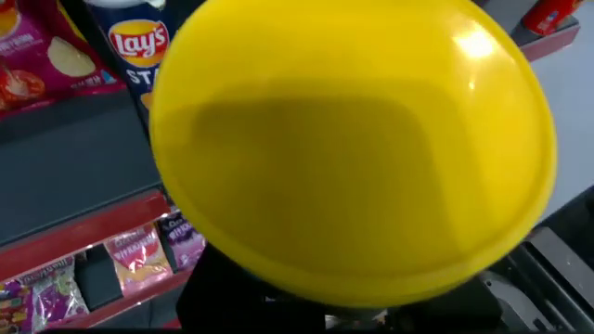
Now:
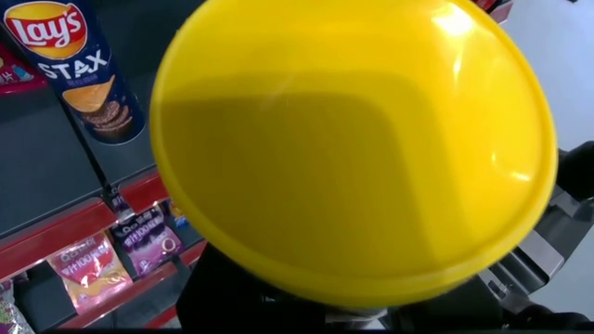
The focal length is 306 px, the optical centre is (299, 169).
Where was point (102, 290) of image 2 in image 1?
[146, 277]
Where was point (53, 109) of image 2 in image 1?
[128, 110]
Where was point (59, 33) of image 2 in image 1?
[148, 46]
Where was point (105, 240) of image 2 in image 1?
[153, 231]
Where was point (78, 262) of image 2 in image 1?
[128, 248]
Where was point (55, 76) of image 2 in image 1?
[138, 81]
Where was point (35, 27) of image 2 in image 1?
[131, 40]
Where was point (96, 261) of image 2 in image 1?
[144, 249]
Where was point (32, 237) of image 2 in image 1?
[101, 219]
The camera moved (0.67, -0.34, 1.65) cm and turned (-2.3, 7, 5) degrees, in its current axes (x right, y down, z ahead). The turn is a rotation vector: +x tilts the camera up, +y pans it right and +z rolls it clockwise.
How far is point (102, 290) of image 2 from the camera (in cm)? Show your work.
In image 1: (146, 277)
Lens distortion: small
Without the rotation = (146, 277) rotated by (2.3, -7, -5) degrees = (109, 286)
Disparity in x = 109 - 102 = 7 px, too small to triangulate
Depth by eye ~ 65.0 cm
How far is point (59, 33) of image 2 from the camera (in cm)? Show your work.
In image 1: (148, 46)
Lens distortion: small
Without the rotation = (148, 46) rotated by (2.3, -7, -5) degrees = (83, 38)
Disparity in x = 83 - 59 = 24 px
Pixels from centre = 83 - 299 = -216 px
Depth = (focal length * move right - pixels from centre * move ahead) / disparity = (306 * 0.67 - (-216) * 1.65) / 24 = (205.02 - (-356.4)) / 24 = 561.42 / 24 = 23.4 cm
